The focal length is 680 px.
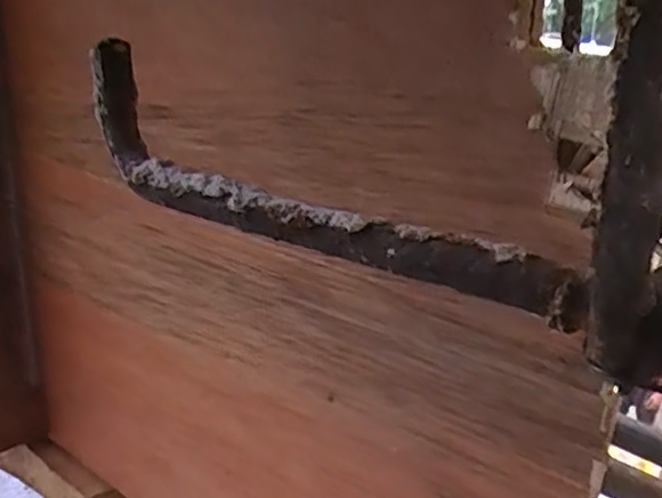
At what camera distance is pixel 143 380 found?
31.4cm

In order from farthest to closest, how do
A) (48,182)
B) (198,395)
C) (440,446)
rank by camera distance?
(48,182), (198,395), (440,446)

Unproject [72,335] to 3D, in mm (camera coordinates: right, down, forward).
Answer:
(-135, 45, 355)

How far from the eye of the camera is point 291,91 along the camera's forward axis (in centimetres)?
21.9

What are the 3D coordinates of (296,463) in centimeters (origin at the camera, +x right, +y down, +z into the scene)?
(-1.3, 8.2, 26.0)

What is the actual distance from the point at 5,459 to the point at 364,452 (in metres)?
0.28

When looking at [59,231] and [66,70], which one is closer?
[66,70]

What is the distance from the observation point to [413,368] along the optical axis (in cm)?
21.7

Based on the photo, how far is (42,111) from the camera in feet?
0.97

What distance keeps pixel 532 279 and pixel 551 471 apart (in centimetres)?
10.5

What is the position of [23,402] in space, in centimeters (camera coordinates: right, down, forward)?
(-17.6, 8.8, 38.9)

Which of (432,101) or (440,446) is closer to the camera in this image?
(432,101)

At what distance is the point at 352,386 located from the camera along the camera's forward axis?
0.24m

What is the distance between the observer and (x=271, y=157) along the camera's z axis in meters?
0.24

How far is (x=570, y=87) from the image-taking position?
165 millimetres

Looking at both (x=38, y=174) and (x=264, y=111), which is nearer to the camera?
(x=264, y=111)

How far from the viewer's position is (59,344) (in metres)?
0.37

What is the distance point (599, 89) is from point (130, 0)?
176 mm

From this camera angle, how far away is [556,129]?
16.9cm

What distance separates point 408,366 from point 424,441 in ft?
0.08

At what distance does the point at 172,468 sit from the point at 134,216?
0.12 m

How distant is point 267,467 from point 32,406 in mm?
190

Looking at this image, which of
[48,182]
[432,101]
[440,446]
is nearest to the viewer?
[432,101]
